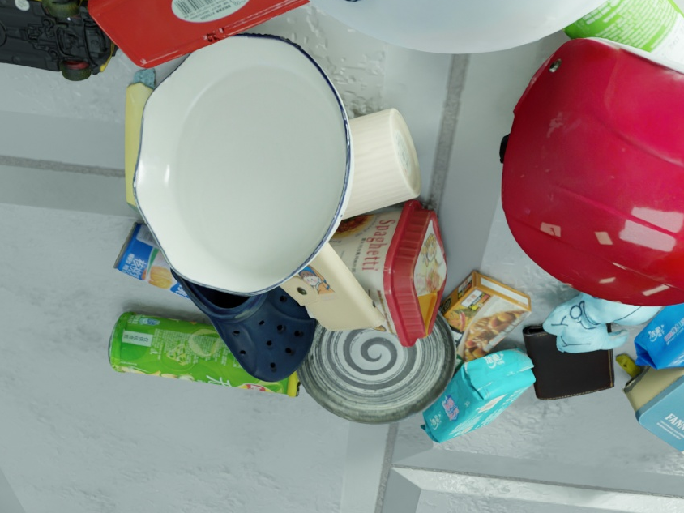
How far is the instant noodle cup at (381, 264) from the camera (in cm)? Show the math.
Edges: (349, 218), (425, 337)
True size across the line of sight ~ 13.6 cm
Apparent size = sqrt((425 - 349)**2 + (337 - 218)**2) = 141 px
Focal length ~ 740 px
Distance from the camera = focal length * true size / apparent size = 740 * 13.6 / 141 = 71.4 cm
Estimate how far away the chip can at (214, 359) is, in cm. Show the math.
Edges: (108, 346), (296, 374)
True size across the line of sight ~ 22.0 cm
Apparent size = sqrt((296 - 108)**2 + (374 - 346)**2) = 190 px
Distance from the camera = focal length * true size / apparent size = 740 * 22.0 / 190 = 85.7 cm
